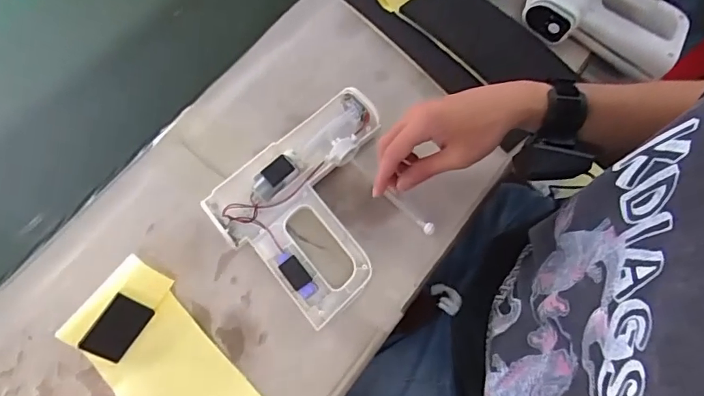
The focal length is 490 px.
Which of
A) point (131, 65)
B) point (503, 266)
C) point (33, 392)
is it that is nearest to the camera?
point (33, 392)

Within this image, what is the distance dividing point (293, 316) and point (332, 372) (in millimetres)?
67

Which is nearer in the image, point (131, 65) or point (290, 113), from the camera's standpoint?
point (290, 113)

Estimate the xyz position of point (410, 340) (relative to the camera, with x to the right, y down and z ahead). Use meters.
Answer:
(0.079, 0.192, 0.658)

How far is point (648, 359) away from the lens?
0.860 feet

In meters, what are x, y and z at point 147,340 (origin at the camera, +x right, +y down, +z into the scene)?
(-0.202, 0.142, 0.486)

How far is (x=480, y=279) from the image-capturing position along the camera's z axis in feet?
2.16

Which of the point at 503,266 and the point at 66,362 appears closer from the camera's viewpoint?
the point at 66,362

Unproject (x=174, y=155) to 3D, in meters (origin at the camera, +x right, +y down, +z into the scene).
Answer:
(-0.204, -0.048, 0.564)

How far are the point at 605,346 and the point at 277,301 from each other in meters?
0.30

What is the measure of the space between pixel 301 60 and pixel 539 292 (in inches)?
14.81

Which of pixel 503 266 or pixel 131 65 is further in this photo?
pixel 131 65

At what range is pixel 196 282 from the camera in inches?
20.32

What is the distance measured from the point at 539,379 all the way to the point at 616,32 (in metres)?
0.42

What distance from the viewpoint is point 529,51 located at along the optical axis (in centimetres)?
59.9

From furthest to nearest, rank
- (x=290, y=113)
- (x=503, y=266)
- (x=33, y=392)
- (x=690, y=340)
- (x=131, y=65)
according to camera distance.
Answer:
(x=131, y=65), (x=503, y=266), (x=290, y=113), (x=33, y=392), (x=690, y=340)

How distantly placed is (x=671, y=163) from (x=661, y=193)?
0.02m

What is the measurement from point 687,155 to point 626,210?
2.33 inches

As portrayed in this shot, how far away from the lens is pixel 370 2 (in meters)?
0.63

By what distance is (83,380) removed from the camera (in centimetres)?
47.8

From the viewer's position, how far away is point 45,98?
0.74 m

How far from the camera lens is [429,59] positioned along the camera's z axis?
606 mm

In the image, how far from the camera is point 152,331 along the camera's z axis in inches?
19.24
